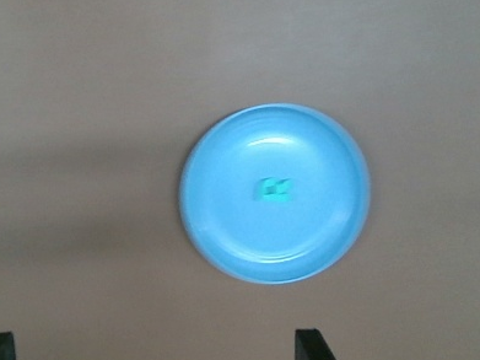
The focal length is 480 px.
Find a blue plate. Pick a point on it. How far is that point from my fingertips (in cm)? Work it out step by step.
Where the fingertips would meet: pixel (156, 337), depth ≈ 16.4 cm
Blue plate: pixel (276, 183), depth ≈ 52.3 cm
Ahead = object depth − fingertip depth = 52.3 − 16.4 = 35.9 cm
Right of the fingertips ≈ 10.8 cm
Down from the fingertips ≈ -3.8 cm
Total distance = √(ahead² + right² + down²) = √(35.9² + 10.8² + (-3.8)²) = 37.7 cm
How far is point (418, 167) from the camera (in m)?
0.524
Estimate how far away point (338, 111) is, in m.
0.517
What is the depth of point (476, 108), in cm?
51.2
